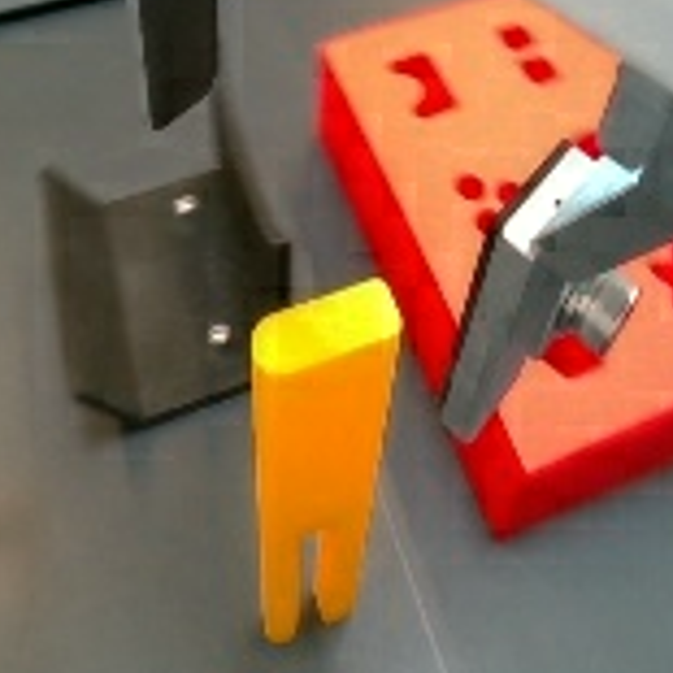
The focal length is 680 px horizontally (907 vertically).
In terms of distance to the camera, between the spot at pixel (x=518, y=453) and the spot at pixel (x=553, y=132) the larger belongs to the spot at pixel (x=553, y=132).
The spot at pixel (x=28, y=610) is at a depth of 28.5 cm.
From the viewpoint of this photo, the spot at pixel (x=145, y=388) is 33.5 cm away.
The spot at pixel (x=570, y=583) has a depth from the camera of 31.2 cm.
